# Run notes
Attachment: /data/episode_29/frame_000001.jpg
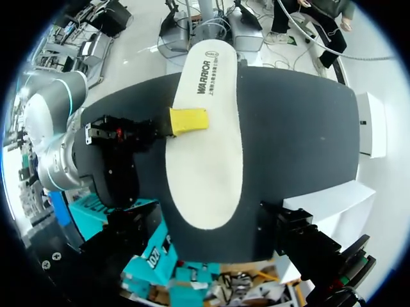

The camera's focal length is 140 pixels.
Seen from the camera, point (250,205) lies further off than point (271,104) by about 5.4 cm.
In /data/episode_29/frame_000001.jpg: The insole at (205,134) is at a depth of 14.3 cm.
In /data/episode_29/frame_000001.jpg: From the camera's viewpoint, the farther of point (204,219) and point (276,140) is point (276,140).
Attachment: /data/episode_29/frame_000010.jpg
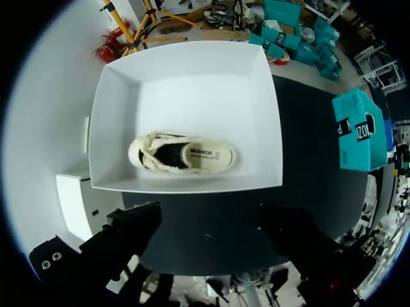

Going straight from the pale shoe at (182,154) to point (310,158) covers 38.8 cm.
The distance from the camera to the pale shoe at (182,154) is 26.7 cm.
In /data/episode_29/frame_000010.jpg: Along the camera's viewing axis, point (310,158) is 34.8 cm out.
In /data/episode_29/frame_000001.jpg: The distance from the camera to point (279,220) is 7.2 cm.
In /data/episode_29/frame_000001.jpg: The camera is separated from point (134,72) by 103.2 cm.
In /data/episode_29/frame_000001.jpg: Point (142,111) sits 35.4 cm from the camera.
